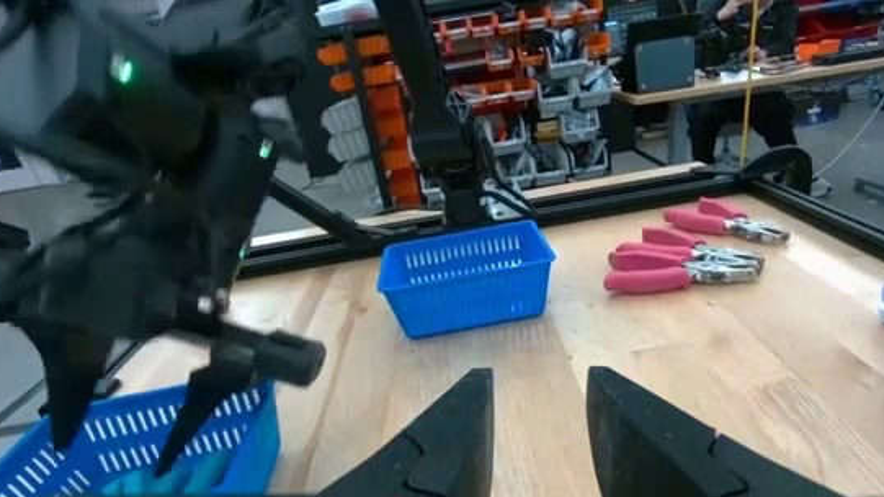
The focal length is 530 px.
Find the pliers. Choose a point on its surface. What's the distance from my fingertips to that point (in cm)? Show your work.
Where the fingertips would meet: at (539, 387), depth ≈ 10.9 cm
Pliers: at (716, 219), depth ≈ 57.3 cm
Forward = object depth − fingertip depth = 57.3 − 10.9 = 46.4 cm
Right of the fingertips ≈ 23.7 cm
Down from the fingertips ≈ -10.2 cm
Total distance = √(forward² + right² + down²) = √(46.4² + 23.7² + (-10.2)²) = 53.1 cm
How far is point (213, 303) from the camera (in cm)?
28.6
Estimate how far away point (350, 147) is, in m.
2.743
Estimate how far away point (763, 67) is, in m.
2.202
